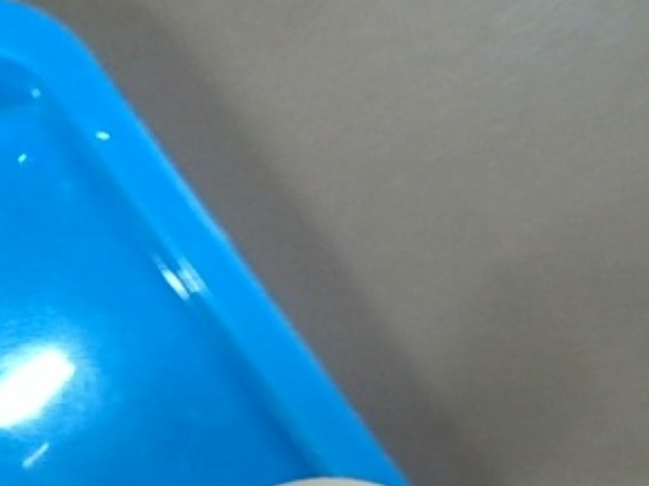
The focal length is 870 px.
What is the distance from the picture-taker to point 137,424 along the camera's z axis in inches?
10.21

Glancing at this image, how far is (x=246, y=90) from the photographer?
0.255m

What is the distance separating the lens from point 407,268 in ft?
0.829

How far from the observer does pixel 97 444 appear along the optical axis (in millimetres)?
261

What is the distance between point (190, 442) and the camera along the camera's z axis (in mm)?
258

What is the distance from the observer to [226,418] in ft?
0.841

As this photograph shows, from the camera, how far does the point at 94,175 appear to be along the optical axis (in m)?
0.256

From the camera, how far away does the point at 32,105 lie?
0.256 m

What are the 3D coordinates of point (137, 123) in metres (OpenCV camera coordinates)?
(-0.047, -0.030, 0.227)

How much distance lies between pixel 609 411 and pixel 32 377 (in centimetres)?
17.3

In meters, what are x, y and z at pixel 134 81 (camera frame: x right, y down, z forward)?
(-0.054, -0.046, 0.259)

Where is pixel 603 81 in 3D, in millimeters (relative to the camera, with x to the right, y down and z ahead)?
(79, -46, 245)

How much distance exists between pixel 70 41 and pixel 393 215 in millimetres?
97

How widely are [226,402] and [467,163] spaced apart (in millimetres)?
99

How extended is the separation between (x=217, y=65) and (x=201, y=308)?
7.0cm

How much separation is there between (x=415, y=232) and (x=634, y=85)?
0.245 feet

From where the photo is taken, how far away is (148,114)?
259 mm

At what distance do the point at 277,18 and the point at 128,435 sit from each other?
0.426 ft
